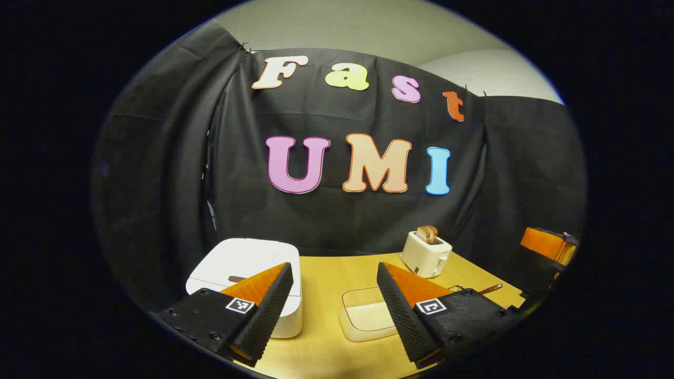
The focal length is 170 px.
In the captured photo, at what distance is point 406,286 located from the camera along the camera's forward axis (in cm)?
8.4

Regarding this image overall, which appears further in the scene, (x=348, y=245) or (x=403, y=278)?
(x=348, y=245)

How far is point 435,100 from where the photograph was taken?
0.707 m

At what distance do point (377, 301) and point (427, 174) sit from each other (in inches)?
27.28

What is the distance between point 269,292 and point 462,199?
3.155 feet

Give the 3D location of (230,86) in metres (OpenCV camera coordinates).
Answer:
(-0.542, -0.620, 0.558)

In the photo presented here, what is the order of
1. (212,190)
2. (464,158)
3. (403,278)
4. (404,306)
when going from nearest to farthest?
1. (404,306)
2. (403,278)
3. (212,190)
4. (464,158)

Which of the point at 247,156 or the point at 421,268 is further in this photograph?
the point at 247,156

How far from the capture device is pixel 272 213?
71.5cm

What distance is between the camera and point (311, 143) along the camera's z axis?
2.293 feet

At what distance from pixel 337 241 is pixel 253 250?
0.454 metres

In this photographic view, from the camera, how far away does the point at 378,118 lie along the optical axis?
71.2 cm

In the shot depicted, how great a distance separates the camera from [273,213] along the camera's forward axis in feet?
2.349

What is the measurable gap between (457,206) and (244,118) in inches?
47.05

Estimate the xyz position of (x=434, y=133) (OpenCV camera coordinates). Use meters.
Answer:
(0.513, -0.359, 0.735)

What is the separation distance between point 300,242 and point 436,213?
717 millimetres

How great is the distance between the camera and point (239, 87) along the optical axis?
0.601 m

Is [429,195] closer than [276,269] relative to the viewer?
No

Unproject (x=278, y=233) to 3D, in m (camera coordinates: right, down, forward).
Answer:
(-0.273, 0.212, 0.726)

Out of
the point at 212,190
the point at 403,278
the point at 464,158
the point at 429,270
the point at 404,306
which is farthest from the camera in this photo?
the point at 464,158

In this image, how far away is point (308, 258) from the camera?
0.695 meters

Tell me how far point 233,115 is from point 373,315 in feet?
3.421

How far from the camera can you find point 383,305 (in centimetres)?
38.1
